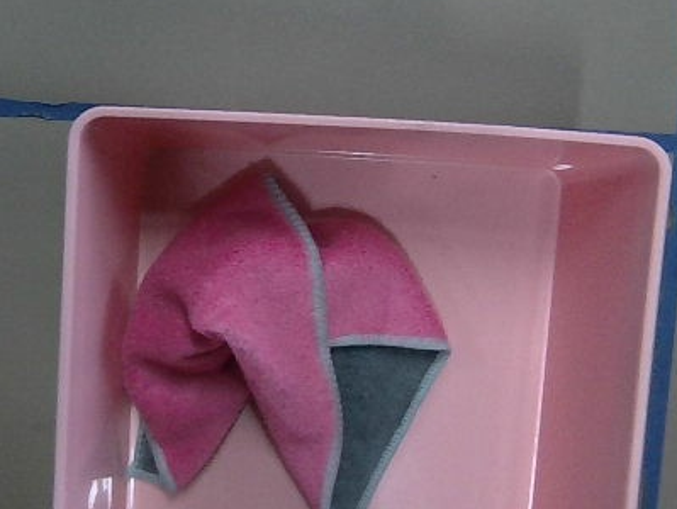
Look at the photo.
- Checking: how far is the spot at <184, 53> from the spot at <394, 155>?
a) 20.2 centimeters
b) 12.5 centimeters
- b
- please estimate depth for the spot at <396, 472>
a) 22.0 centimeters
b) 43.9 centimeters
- b
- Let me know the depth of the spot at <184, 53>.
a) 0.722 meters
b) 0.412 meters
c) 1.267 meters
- b
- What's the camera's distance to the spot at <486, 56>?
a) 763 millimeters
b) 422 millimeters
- b
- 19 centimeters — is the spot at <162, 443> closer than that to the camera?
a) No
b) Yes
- a
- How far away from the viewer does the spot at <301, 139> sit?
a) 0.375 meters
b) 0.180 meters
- a
